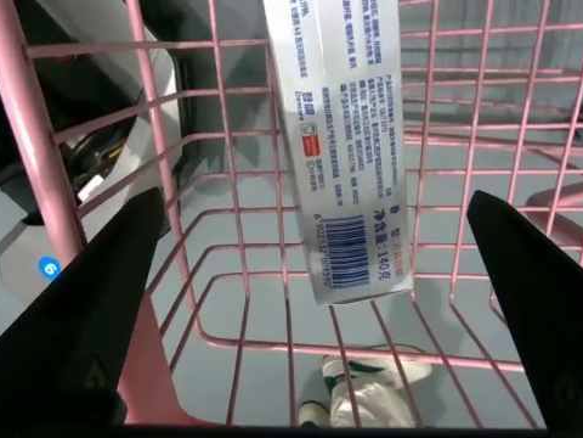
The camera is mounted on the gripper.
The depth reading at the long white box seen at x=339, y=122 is 138mm.
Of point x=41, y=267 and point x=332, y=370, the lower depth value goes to point x=41, y=267.
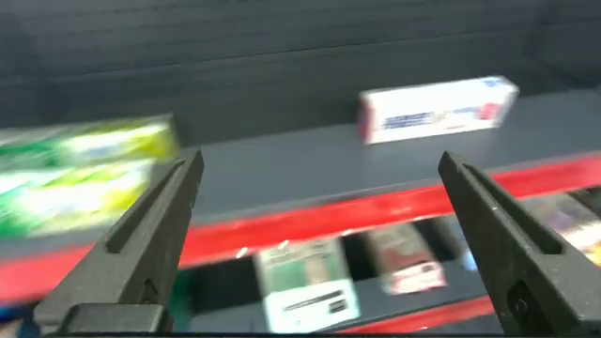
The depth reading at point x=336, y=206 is 346mm.
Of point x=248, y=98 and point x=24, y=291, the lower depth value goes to point x=24, y=291.
